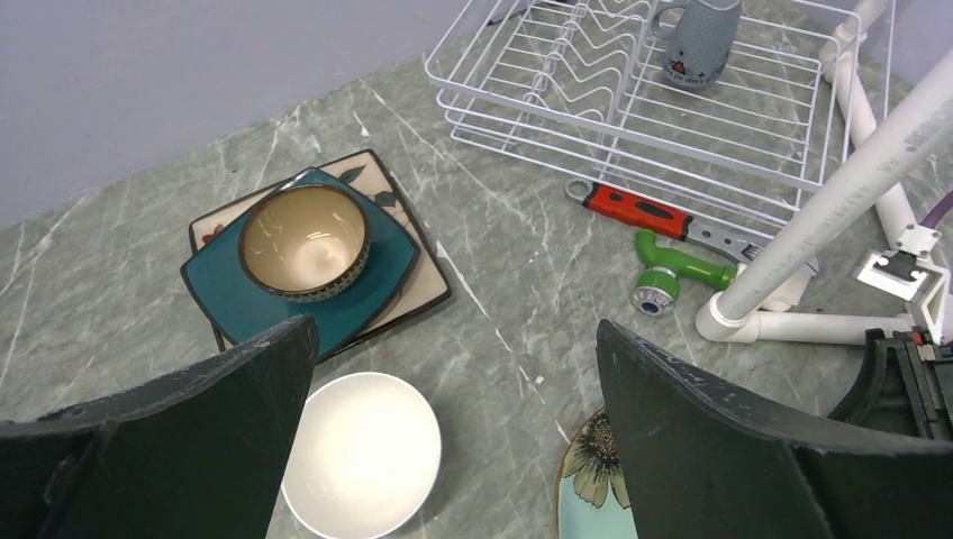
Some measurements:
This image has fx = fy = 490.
<question>If you stood beside the camera facing the same way as the lens, which side is the brown glazed bowl at (306, 238) on, right or left?
Options: left | right</question>
<answer>left</answer>
<question>Ignoring the half of the frame that the part of the teal square plate at (243, 309) is in, which half remains to look at, right or left?
Options: left | right</question>
<answer>right</answer>
